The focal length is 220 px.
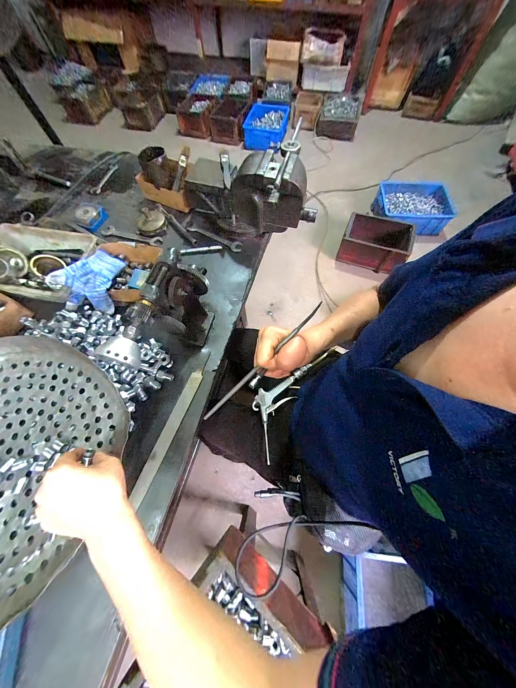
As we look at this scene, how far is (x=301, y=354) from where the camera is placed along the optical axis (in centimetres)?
27.0

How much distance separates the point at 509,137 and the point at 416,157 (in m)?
0.59

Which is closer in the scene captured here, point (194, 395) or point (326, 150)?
point (194, 395)

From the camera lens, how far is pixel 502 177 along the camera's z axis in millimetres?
1687

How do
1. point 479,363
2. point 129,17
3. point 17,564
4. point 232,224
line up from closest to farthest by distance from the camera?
1. point 479,363
2. point 17,564
3. point 232,224
4. point 129,17

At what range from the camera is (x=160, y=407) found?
0.42 m

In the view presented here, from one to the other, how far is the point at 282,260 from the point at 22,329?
1165mm

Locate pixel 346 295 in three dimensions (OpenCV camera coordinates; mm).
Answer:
(493, -270, 1209)

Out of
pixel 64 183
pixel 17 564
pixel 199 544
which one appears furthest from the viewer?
pixel 199 544

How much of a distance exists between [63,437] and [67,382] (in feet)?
0.30

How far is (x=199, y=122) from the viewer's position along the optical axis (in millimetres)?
1718

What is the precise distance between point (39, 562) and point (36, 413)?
0.21 meters

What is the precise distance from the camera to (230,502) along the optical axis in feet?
2.78

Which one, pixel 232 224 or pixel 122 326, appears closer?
pixel 122 326

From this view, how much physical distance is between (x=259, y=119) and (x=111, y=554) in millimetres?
2633

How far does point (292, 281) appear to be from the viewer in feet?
4.22

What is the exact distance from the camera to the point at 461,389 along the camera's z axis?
15.8 centimetres

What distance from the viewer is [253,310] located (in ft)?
3.77

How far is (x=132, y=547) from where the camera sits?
215 millimetres

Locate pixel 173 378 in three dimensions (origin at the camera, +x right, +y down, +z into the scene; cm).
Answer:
(-16.7, 6.9, 43.3)

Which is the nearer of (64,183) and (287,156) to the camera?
(287,156)

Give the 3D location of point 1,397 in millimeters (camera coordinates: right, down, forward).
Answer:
(-435, 91, 369)

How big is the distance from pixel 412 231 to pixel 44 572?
1738mm
